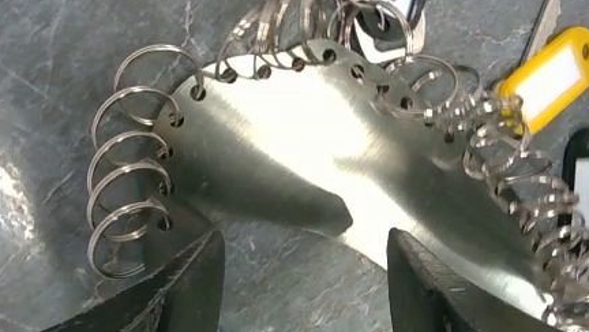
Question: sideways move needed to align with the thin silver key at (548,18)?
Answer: Right 8.2 centimeters.

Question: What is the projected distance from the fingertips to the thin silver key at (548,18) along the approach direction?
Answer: 7.4 centimeters.

